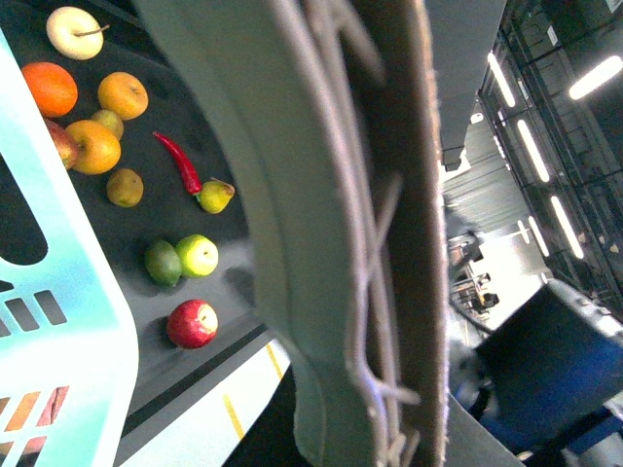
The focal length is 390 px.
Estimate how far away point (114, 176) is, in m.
0.603
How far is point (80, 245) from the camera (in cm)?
19.6
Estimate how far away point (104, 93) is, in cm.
65.3
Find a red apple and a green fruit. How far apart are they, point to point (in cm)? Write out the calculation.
Red apple: pixel (193, 321), depth ≈ 60.0 cm
Green fruit: pixel (163, 263), depth ≈ 61.5 cm
Difference in the image plane ≈ 10.4 cm
Depth difference = 61.5 − 60.0 = 1.5 cm
Straight-line distance = √(difference in the image plane² + depth difference²) = √(10.4² + 1.5²) = 10.5 cm
